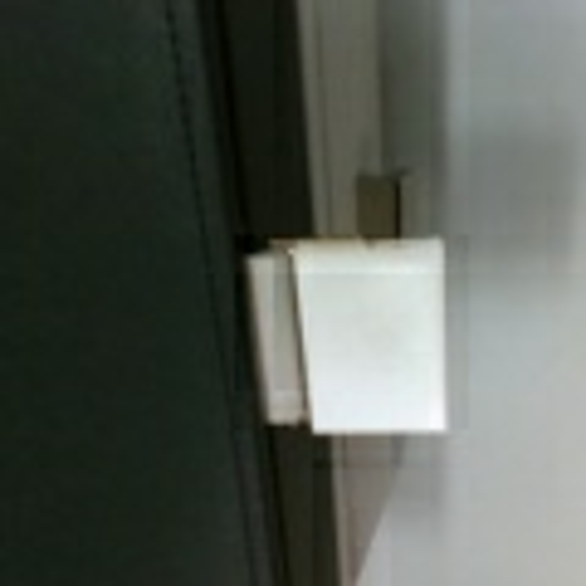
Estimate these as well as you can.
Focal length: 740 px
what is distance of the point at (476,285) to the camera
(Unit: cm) 26.2
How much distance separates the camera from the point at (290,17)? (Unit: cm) 16.8
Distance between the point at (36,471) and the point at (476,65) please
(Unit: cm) 17.6
